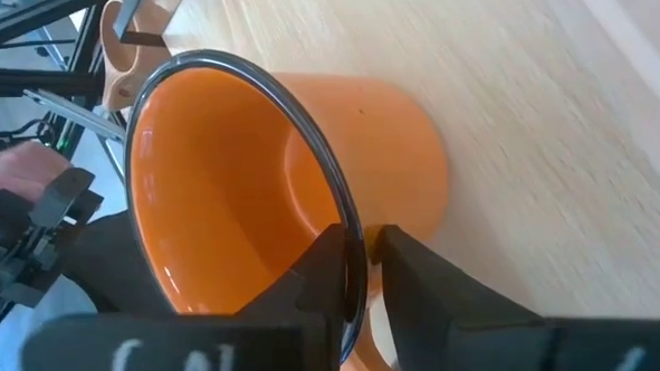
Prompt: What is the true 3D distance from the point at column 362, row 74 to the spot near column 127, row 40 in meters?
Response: Roughly 0.175 meters in a straight line.

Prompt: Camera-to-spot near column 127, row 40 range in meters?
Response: Roughly 0.247 meters.

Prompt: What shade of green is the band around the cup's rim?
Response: The band around the rim isn't green; it is black.

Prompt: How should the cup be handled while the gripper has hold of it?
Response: Keep a steady, gentle pinch on its rim and set it down upright before letting go, so it doesn't slip or tip over.

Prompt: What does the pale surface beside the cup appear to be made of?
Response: Light-coloured wood or wood laminate

